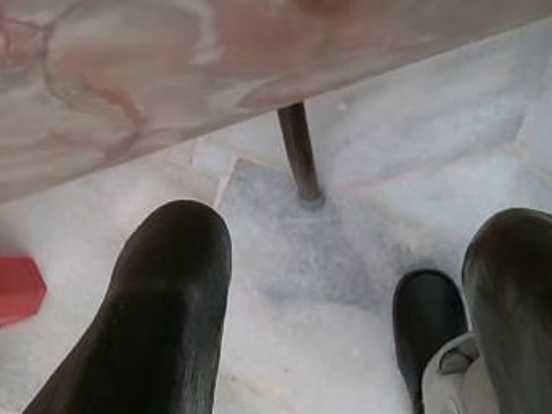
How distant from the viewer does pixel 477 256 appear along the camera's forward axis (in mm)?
104

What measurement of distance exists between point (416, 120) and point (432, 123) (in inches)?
0.63

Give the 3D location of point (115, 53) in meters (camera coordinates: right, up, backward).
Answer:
(-0.054, 0.051, -0.222)

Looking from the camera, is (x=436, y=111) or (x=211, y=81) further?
(x=436, y=111)

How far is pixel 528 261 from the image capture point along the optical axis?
88 mm

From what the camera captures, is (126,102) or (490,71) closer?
(126,102)

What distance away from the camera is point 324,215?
2.151ft

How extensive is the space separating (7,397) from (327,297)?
0.365 metres

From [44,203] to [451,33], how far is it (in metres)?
0.509

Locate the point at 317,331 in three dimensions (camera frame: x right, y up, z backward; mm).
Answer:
(42, -125, -657)

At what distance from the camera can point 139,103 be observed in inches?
11.22

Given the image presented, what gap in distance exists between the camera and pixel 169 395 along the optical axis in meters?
0.064

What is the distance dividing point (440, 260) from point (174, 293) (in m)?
0.590

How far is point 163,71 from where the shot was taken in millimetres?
254

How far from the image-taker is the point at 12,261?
0.668 meters

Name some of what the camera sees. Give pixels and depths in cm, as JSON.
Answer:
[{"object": "tiled floor", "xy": [316, 298], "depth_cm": 65.7}]

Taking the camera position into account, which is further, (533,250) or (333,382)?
(333,382)

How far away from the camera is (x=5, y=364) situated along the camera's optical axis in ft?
2.331
